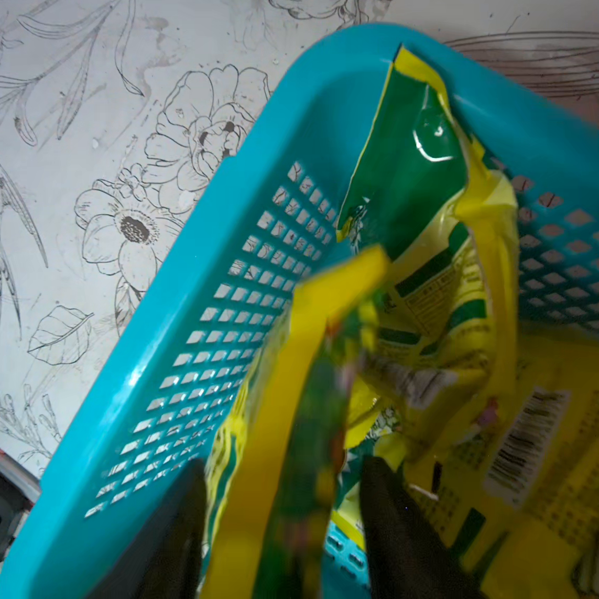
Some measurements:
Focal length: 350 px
Measured only along the gripper's pointing direction, how far away from the fingertips is the small crinkled yellow-and-green plastic bag near [429, 204] (cm)?
Answer:
5.9
The small crinkled yellow-and-green plastic bag near [429, 204] left of the gripper? Return a boolean.
Answer:
false
